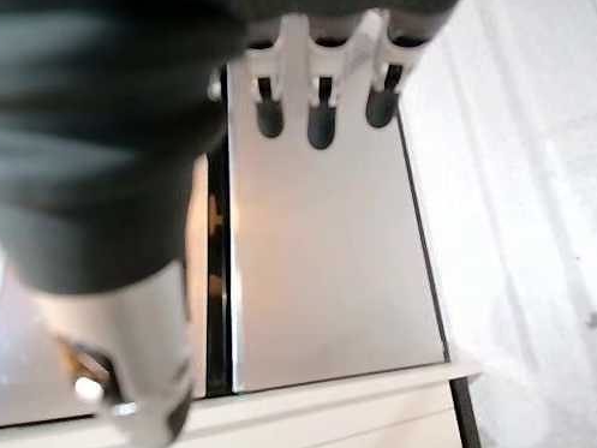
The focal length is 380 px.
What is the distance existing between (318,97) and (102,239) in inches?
5.48

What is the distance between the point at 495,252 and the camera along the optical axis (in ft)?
2.790

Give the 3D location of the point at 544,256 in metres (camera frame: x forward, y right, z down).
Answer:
(0.774, 0.474, 0.063)

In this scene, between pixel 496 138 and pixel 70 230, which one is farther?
pixel 496 138

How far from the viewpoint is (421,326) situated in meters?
0.887

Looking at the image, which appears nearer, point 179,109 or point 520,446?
point 179,109

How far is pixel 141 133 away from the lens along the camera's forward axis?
0.195 ft

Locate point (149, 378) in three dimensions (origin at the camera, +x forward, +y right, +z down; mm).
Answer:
(96, -39, 40)

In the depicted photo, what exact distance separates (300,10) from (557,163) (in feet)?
2.756

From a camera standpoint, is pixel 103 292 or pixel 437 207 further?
pixel 437 207

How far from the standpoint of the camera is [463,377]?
883 millimetres

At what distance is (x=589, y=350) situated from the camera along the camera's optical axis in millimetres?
713

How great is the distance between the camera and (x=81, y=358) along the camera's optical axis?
0.088 m

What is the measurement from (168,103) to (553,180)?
0.866 m

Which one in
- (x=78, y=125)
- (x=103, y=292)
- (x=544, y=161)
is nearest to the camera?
(x=78, y=125)

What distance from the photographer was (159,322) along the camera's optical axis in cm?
8.9

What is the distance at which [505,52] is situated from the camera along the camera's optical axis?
0.846 m

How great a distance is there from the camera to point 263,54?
15.6 cm

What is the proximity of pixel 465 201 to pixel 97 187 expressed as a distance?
0.948 m

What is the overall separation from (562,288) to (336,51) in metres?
0.787

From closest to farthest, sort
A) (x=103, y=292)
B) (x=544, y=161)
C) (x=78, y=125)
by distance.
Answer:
(x=78, y=125)
(x=103, y=292)
(x=544, y=161)

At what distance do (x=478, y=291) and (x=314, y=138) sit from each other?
80.2 cm

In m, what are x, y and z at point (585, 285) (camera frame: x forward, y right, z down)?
(0.722, 0.513, 0.110)
